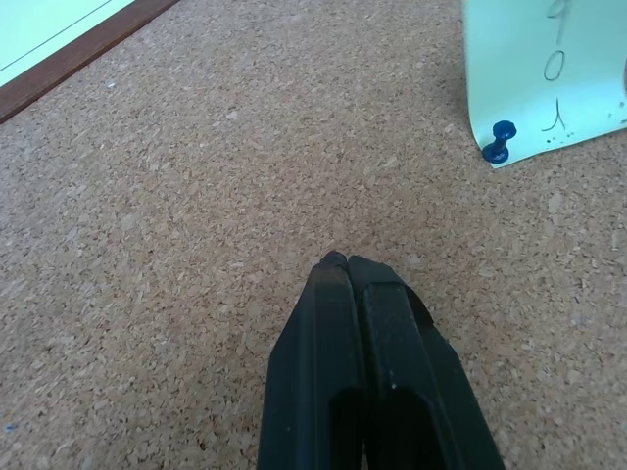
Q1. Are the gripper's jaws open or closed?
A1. The gripper's jaws are closed, with their tips together.

Q2. Give an estimate of the distance between the surface at (157, 173) and the surface at (482, 73).
A2. ~11.2 cm.

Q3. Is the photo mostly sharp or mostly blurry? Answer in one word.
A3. Sharp

Q4. Please compare the surface at (163, 159) and the surface at (59, 449) and say which is nearer to the camera.
A4. The surface at (59, 449).

Q5. How far apart, point to point, are the dark blue pushpin at (500, 147) and the surface at (566, 140)?
A5. ~2.5 cm.

Q6. Tell me the distance from the viewpoint to the surface at (157, 173).
A6. ~13.2 cm.

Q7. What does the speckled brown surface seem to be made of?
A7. Cork

